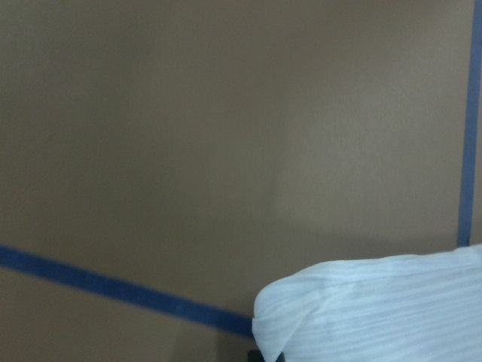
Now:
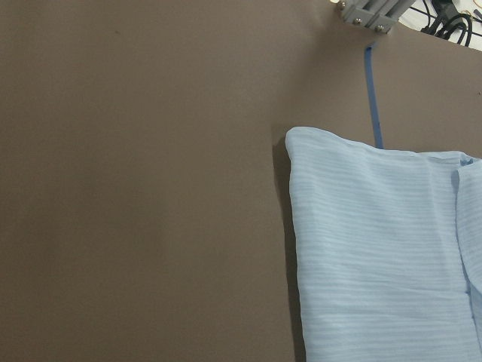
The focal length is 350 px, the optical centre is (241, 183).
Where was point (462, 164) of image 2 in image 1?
out of view
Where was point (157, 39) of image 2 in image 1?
out of view
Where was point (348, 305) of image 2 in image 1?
out of view
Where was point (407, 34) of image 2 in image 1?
out of view
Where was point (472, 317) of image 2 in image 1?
out of view
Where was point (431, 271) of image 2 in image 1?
out of view
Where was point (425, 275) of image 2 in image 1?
out of view
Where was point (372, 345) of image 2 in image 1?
out of view
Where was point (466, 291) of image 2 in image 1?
out of view
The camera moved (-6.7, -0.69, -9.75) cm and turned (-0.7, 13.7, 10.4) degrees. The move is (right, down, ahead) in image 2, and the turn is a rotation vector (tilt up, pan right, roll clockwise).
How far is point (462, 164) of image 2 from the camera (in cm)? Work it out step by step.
Same point in image 1: out of view, so can't triangulate
Depth ≈ 40.6 cm
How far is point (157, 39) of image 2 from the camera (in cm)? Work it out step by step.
Same point in image 1: out of view, so can't triangulate
Depth ≈ 32.9 cm
